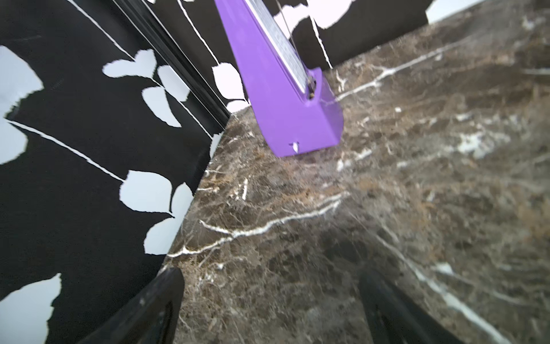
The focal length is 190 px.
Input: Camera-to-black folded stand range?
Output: Not found
Input: How far does the purple stand lie from the point of view of this shot?
Output: 25 cm
